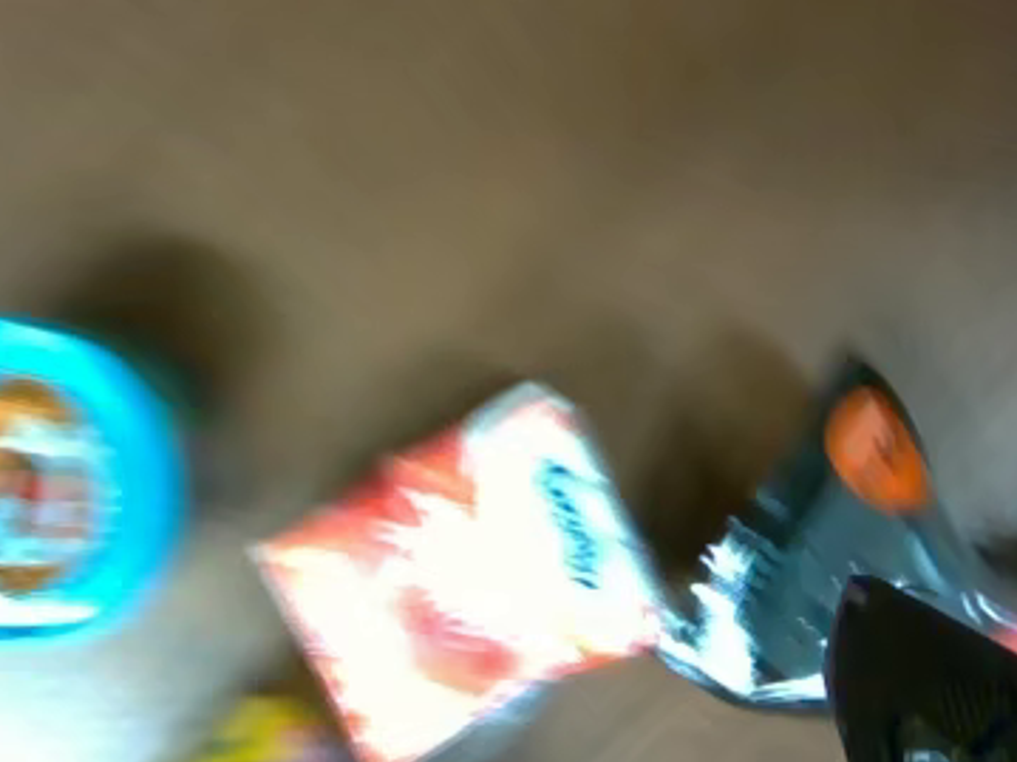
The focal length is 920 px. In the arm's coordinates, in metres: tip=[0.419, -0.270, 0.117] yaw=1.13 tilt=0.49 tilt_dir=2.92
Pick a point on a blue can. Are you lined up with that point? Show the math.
Blue can: pixel (12, 454)
Going straight down, the gripper lands at: (442, 466)
Gap right in the image: about -0.094 m
Gap up in the image: about 0.001 m
Image right, in the arm's axes = (cos(yaw), sin(yaw)) = (cos(1.13), sin(1.13)) = (0.427, 0.904)
Image up, in the arm's axes = (-sin(yaw), cos(yaw)) = (-0.904, 0.427)
Move = gap right * image right + gap up * image up = -0.094 * (0.427, 0.904) + 0.001 * (-0.904, 0.427) = (-0.041, -0.085) m
Target = tip + move = (0.419, -0.270) + (-0.041, -0.085) = (0.378, -0.355) m
Distance to move = sqrt((-0.041)^2 + (-0.085)^2) = 0.094 m
Lined up (within 0.02 m)? 0.094 >= 0.02, so no
